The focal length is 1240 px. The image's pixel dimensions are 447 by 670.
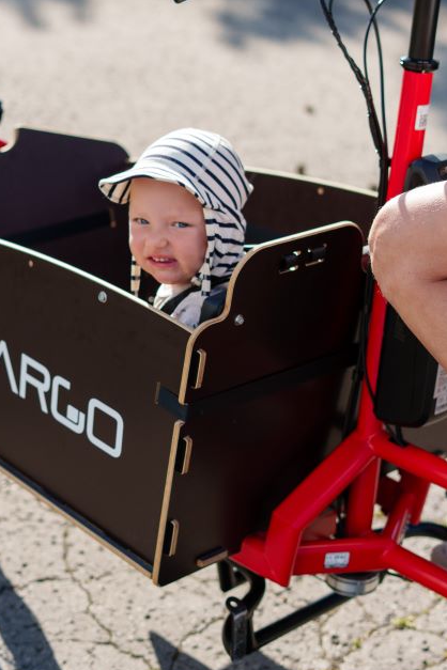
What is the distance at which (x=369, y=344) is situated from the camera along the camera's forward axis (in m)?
2.23

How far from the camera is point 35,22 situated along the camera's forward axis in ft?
19.2

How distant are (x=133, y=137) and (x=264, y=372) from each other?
109 inches

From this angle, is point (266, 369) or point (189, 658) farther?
point (189, 658)

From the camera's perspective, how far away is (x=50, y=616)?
2.62 metres

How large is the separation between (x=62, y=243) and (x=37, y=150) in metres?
0.22

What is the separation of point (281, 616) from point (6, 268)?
3.17 ft

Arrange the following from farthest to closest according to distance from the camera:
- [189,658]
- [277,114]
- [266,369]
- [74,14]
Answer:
1. [74,14]
2. [277,114]
3. [189,658]
4. [266,369]

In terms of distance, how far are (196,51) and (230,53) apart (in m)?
0.16

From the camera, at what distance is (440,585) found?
225 centimetres

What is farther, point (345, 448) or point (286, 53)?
point (286, 53)

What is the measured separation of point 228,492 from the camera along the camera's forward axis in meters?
2.19

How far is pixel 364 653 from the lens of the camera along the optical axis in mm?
2567

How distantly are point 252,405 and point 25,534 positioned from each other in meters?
0.94

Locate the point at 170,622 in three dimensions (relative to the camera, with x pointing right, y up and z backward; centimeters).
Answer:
(-11, -60, -262)

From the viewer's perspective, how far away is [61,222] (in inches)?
112

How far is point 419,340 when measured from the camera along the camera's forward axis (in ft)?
6.64

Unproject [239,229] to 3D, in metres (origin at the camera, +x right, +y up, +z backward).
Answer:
(0.03, 0.20, -2.28)

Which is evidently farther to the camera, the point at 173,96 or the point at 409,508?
the point at 173,96

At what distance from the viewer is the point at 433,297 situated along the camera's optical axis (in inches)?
75.7

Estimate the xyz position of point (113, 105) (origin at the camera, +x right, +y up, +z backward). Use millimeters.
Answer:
(-446, 935, -5014)

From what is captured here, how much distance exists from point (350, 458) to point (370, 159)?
2.52 m

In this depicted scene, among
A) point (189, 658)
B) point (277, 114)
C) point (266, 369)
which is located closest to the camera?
point (266, 369)
